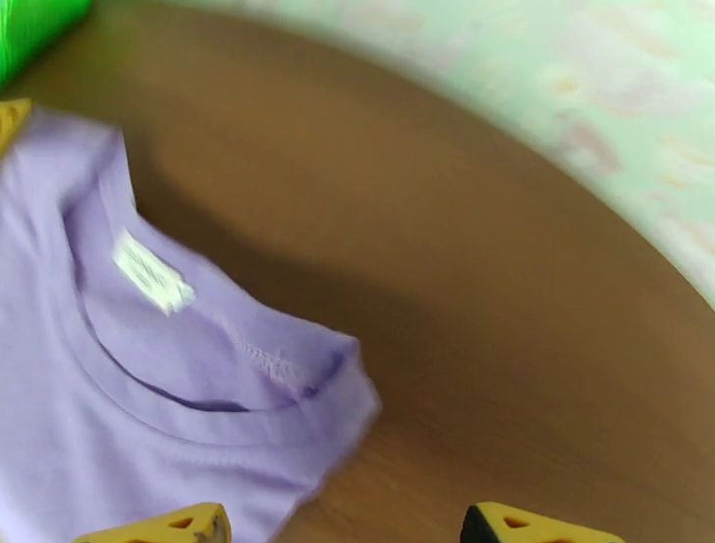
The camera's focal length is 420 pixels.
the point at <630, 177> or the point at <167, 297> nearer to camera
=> point at <167, 297>
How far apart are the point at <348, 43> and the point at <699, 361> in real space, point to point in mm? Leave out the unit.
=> 373
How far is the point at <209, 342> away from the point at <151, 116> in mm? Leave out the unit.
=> 156
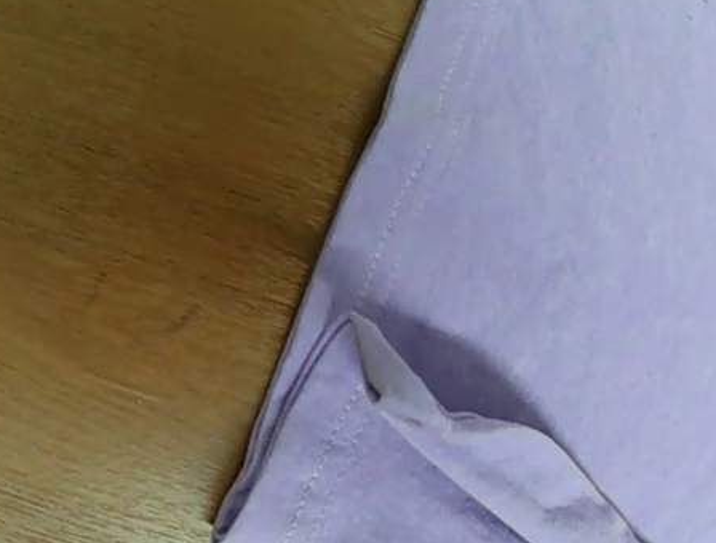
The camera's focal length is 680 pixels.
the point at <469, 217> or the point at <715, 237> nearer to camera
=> point at <469, 217>
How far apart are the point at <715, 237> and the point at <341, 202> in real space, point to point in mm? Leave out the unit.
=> 139
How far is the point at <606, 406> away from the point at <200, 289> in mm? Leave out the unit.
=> 131
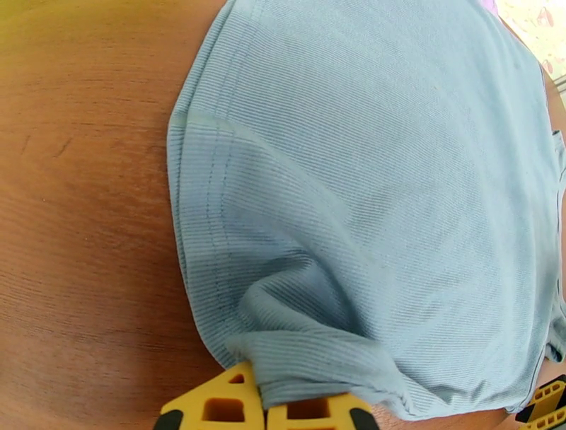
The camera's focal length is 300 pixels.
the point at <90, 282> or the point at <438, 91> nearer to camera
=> point at <90, 282>
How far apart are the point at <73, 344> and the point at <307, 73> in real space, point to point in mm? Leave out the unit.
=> 162
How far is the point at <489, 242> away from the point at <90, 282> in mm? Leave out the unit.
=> 230
